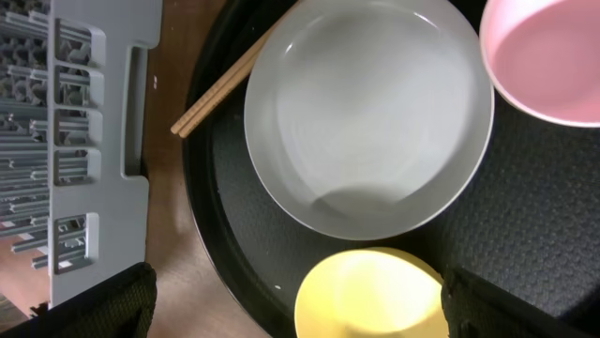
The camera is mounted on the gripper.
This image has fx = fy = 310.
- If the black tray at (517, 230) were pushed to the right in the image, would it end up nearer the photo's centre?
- no
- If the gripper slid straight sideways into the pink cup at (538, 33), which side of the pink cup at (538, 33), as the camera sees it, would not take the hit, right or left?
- right
